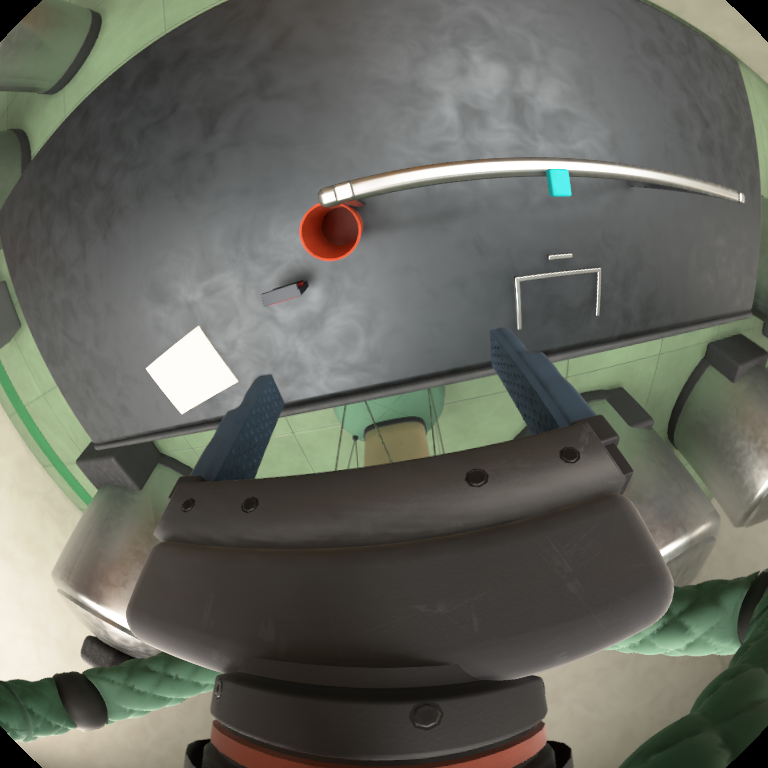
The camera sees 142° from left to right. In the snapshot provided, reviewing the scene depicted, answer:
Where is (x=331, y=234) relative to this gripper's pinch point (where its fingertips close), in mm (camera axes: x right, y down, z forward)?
(-74, -207, 252)

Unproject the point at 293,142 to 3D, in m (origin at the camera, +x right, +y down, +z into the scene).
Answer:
(-0.129, -0.344, 0.334)

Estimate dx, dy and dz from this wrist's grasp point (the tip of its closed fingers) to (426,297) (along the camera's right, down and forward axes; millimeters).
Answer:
(68, -127, 315)

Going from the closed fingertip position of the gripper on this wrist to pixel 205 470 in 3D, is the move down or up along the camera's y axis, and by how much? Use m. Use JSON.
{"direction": "down", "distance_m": 0.039}

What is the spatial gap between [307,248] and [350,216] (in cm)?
12.2

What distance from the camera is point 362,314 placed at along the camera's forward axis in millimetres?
481

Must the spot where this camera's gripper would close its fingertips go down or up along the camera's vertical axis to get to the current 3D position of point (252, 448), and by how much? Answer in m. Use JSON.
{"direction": "down", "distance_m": 0.035}

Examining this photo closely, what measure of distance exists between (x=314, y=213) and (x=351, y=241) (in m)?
0.099

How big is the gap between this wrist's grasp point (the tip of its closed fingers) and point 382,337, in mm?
357

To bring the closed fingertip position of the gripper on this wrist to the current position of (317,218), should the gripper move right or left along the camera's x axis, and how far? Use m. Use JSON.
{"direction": "left", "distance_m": 0.084}

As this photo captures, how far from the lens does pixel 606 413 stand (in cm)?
142.5

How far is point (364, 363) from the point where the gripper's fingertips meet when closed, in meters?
0.377

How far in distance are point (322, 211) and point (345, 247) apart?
0.193ft

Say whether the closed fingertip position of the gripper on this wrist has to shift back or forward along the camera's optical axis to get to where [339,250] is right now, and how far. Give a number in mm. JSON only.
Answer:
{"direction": "forward", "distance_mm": 218}

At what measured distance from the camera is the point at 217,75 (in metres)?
0.252

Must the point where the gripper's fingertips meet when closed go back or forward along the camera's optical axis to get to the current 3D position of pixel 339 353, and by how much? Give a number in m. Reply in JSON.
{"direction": "forward", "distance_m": 0.364}

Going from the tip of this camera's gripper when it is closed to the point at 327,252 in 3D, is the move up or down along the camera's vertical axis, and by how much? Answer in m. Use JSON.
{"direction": "up", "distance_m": 0.153}

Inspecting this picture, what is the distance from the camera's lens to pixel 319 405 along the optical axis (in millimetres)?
568

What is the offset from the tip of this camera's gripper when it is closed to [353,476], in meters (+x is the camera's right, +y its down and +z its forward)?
(-0.005, 0.028, -0.087)

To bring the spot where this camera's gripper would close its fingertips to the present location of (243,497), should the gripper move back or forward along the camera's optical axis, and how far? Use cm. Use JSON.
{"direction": "back", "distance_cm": 8.7}
